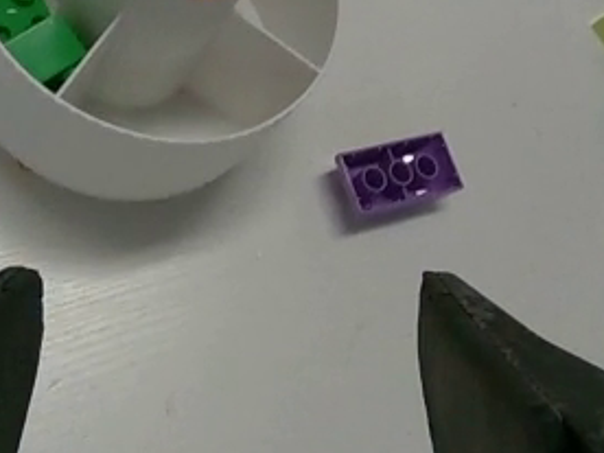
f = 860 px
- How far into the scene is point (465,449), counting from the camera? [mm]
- 117 mm
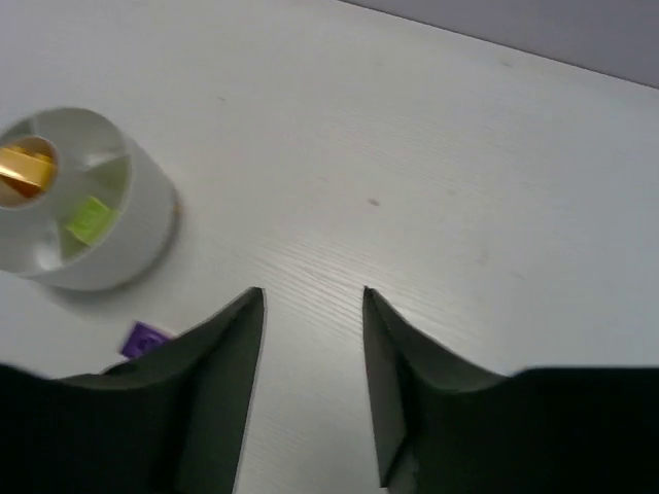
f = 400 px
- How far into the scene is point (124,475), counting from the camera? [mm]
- 59 mm
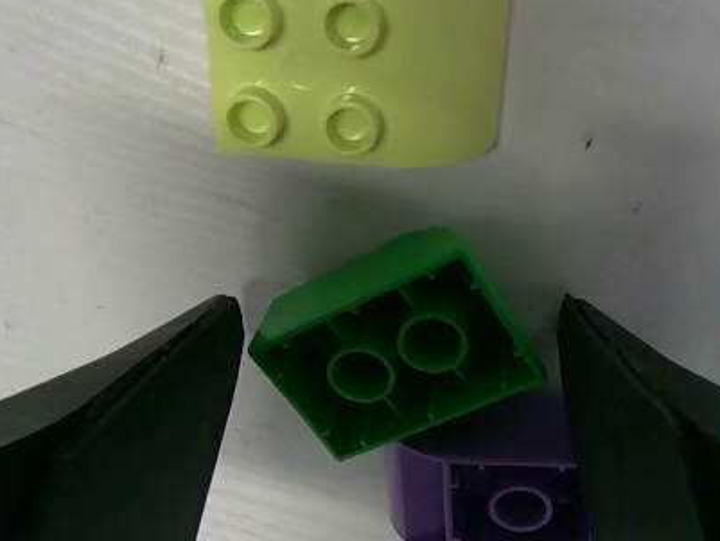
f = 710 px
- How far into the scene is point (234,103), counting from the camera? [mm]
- 112 mm
